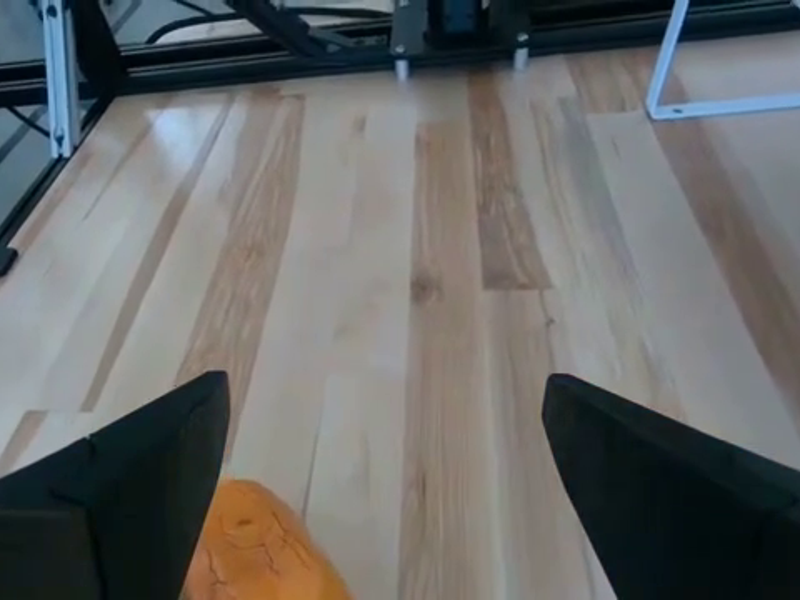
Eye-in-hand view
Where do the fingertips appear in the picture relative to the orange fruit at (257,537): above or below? In the picture, the fingertips are above the orange fruit at (257,537).
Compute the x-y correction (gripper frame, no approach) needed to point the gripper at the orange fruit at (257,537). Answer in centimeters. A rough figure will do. To line the gripper up with the orange fruit at (257,537) in its own frame, it should move 4 centimeters left and 9 centimeters down.
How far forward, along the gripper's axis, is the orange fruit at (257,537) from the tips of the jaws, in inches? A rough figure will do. Along the tool axis, the orange fruit at (257,537) sits beyond the tool tip by 2 inches.
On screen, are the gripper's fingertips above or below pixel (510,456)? In the picture, the gripper's fingertips are above pixel (510,456).
